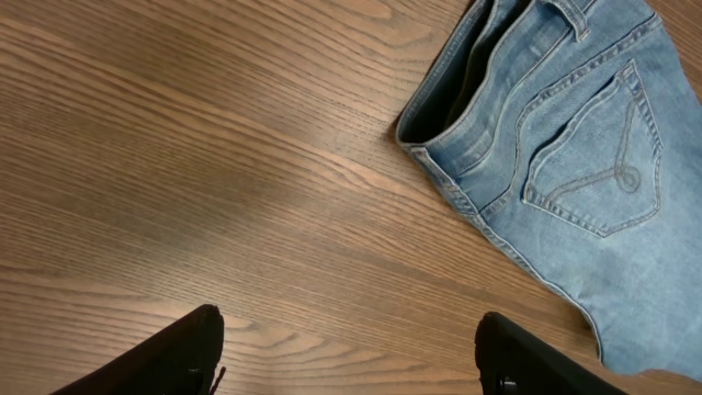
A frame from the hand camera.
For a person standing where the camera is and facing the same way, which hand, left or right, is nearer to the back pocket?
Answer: right
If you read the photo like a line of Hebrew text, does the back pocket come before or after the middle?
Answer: before
